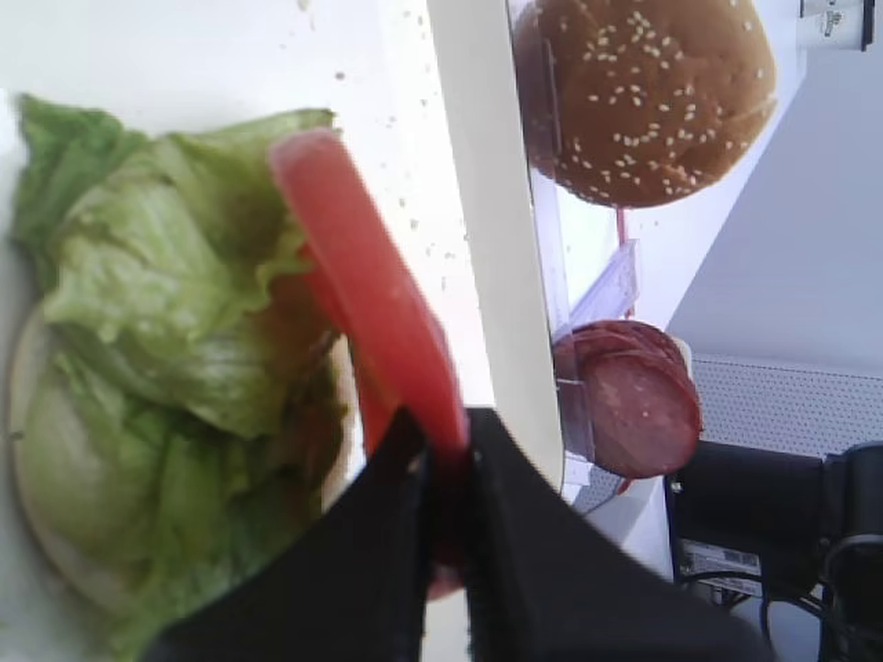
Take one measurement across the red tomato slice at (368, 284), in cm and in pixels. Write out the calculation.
Physical size ≈ 4.6 cm
Endpoints: (316, 130), (413, 414)
Size in pixels = √((413 − 316)² + (414 − 130)²) = 300 px
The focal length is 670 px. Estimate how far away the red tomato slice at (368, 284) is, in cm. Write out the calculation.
Distance from the camera = focal length × physical size / size in pixels = 670 × 4.6 / 300 = 10.3 cm
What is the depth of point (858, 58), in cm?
136.5
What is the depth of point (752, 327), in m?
1.714
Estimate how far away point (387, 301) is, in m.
0.099
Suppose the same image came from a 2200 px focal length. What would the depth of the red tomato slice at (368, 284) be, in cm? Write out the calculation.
Distance from the camera = focal length × physical size / size in pixels = 2200 × 4.6 / 300 = 33.7 cm
